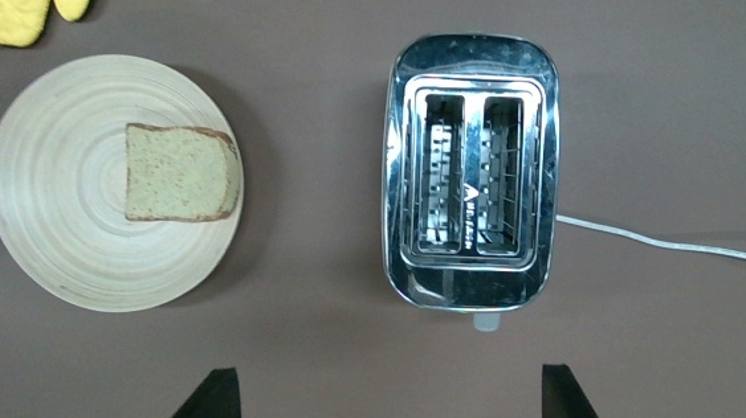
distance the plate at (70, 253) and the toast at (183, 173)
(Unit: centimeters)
About 18.0 cm

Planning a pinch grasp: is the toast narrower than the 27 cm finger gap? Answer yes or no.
Yes

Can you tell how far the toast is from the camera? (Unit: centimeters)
About 58.6 cm

